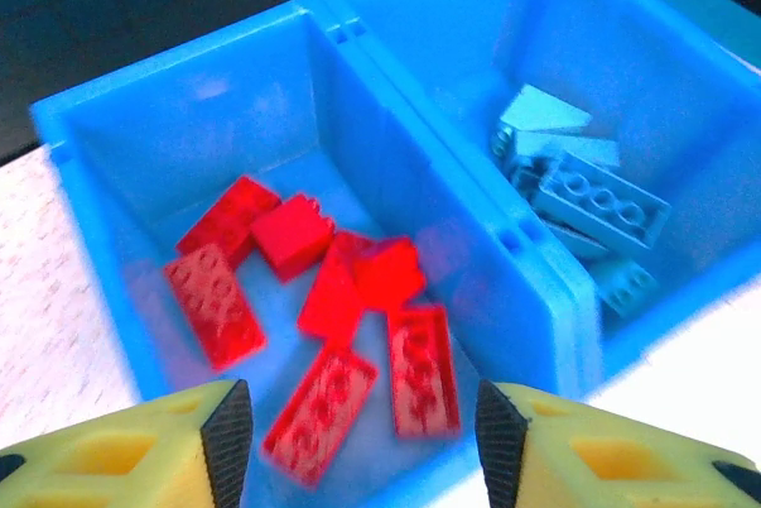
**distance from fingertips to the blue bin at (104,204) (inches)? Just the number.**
6.9

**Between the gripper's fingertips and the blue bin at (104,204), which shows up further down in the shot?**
the gripper's fingertips

